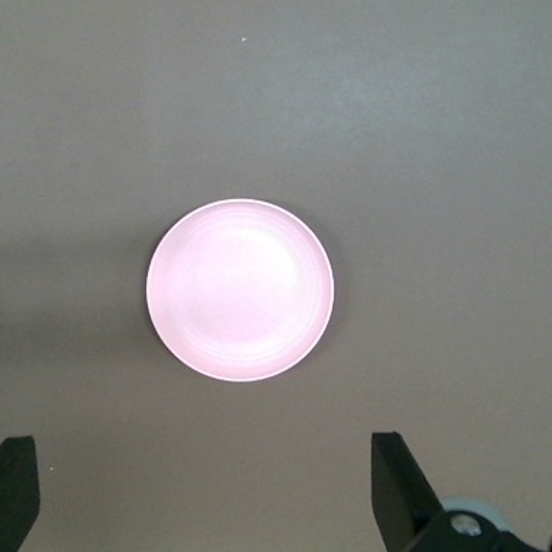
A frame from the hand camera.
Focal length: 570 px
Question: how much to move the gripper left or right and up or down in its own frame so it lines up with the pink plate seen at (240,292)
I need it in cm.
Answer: Move the gripper 1.4 centimeters to the right and 4.9 centimeters down.

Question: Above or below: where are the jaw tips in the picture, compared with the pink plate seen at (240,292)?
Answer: The jaw tips appear below the pink plate seen at (240,292) in the picture.

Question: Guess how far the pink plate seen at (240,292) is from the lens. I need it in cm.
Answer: About 60.8 centimeters.

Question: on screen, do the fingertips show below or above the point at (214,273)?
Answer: The fingertips appear below the point at (214,273) in the shot.

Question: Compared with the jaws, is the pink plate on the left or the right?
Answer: Should be right.

